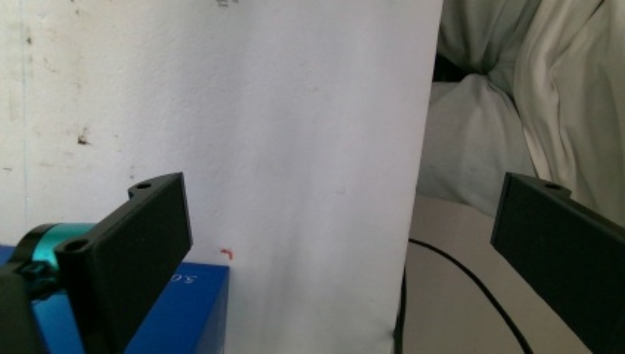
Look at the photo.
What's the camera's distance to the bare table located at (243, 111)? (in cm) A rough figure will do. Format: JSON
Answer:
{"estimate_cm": 24}
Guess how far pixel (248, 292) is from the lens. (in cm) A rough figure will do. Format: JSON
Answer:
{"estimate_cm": 26}
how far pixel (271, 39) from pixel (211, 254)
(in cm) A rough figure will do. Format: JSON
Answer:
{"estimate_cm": 17}
